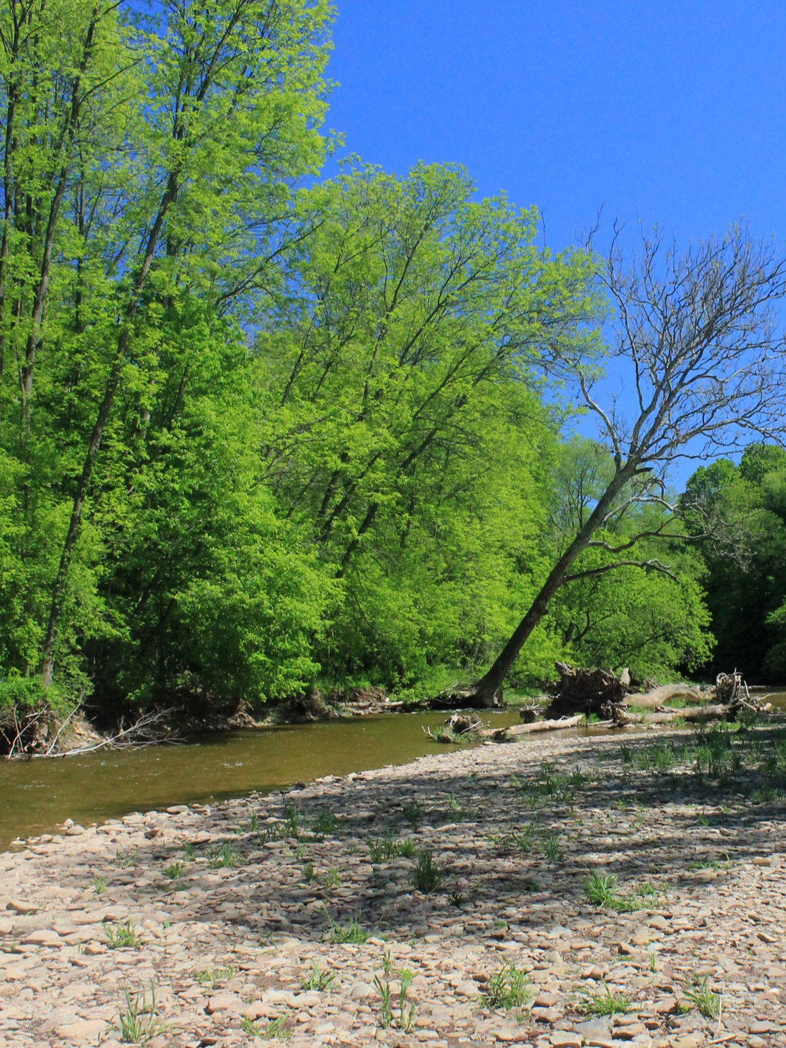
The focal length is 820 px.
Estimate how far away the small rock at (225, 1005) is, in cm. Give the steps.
Edge pixels: (204, 1009), (242, 1002)
Real size ~ 18.4 cm
Apparent size = sqrt((242 - 204)**2 + (1009 - 1002)**2) = 39 px
Depth = focal length * real size / apparent size = 820 * 18.4 / 39 = 386.9 cm
